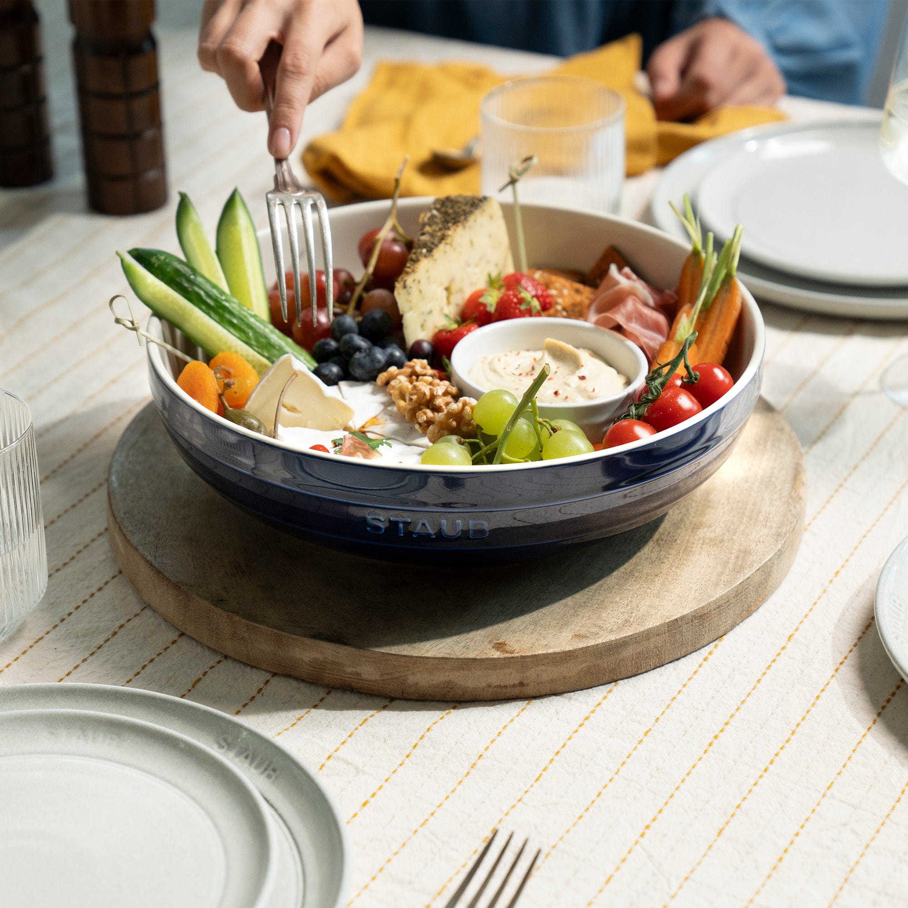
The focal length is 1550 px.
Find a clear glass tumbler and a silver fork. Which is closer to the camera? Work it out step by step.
Clear glass tumbler: pixel (556, 140), depth ≈ 96.9 cm
Silver fork: pixel (288, 201), depth ≈ 79.4 cm
Comparison: 79.4 < 96.9
Closer: silver fork
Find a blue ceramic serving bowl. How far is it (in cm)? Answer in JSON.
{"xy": [470, 494], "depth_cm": 66.1}
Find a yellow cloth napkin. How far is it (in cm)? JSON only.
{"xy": [455, 121], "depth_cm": 109.6}
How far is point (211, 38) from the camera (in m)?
0.816
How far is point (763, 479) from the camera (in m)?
0.777
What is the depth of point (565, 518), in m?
0.677
